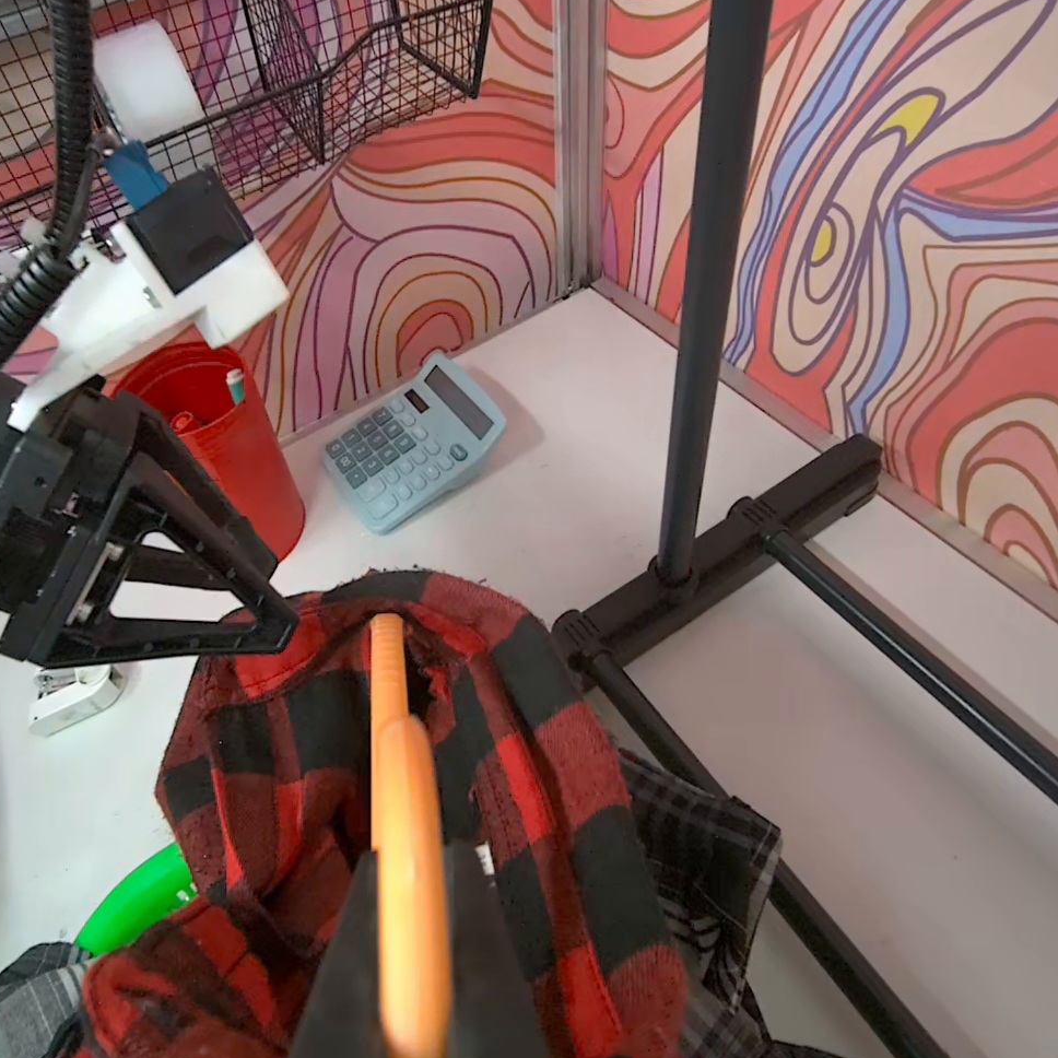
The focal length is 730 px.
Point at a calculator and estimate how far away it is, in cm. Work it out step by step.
Location: (424, 434)
Opposite edges: (347, 499), (483, 391)
Span in the image = sqrt((483 - 347)**2 + (499 - 391)**2) = 174 px
Physical span ~ 14.8 cm
Depth = focal length * physical span / span in the image = 730 * 14.8 / 174 = 62.1 cm
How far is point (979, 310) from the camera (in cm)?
49.4
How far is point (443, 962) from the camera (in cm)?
6.7
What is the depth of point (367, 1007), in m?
0.064
